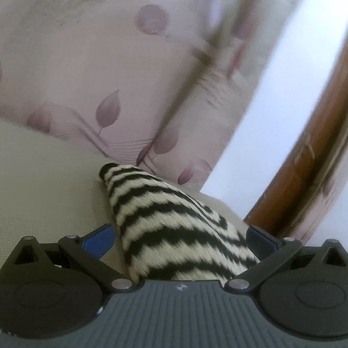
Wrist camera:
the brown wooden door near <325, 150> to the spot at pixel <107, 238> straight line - 1456 mm
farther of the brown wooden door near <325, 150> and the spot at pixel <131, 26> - the brown wooden door near <325, 150>
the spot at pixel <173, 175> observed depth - 579 mm
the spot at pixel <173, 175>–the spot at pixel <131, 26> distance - 411 mm
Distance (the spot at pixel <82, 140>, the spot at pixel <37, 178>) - 215 mm
